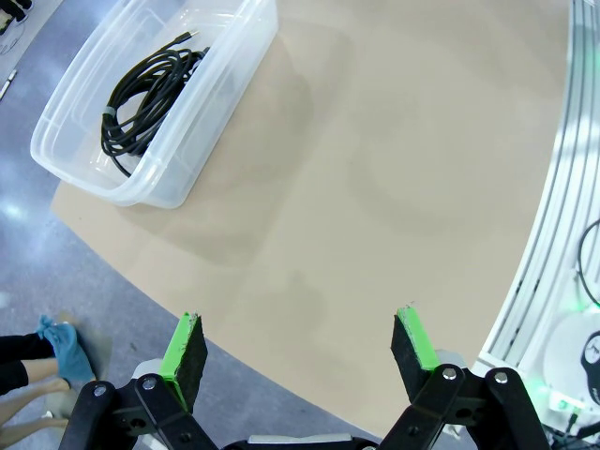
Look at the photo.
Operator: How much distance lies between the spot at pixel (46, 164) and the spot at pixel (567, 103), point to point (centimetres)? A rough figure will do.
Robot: ~83 cm
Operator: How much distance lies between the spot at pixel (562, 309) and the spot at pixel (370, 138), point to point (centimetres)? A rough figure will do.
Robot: ~41 cm
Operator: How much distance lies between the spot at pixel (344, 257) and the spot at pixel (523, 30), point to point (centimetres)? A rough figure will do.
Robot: ~43 cm
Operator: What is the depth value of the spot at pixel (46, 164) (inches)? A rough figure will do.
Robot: ~11 in
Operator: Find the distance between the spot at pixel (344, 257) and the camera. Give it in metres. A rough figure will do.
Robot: ~0.34 m
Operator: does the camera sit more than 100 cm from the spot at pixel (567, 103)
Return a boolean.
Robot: false
